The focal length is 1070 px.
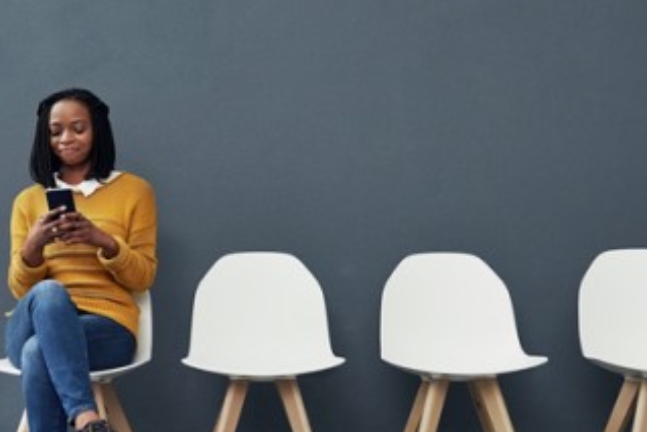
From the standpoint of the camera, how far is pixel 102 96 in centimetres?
359

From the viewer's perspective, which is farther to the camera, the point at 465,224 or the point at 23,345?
the point at 465,224

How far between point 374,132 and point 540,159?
57 cm

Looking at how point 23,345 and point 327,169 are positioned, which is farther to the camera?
point 327,169

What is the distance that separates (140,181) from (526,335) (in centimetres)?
137

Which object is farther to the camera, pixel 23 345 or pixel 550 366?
pixel 550 366

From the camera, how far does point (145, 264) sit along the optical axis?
10.2ft

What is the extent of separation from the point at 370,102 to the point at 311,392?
99 centimetres

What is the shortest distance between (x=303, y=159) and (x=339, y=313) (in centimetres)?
53

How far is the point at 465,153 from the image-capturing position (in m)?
3.63

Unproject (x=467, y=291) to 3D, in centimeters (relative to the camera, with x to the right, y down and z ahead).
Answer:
(45, 24, 340)

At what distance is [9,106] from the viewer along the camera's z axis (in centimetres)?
360

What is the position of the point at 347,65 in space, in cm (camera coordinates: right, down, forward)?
(8, -51, 363)

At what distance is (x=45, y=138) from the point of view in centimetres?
320

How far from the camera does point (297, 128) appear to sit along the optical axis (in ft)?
11.8

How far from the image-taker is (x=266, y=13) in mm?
3627

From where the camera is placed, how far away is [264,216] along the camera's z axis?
3.58m

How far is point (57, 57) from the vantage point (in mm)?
3607

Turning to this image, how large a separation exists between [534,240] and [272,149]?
93 centimetres

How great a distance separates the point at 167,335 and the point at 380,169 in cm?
91

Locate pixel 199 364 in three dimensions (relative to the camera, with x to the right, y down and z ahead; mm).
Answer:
(-359, 429, 3083)
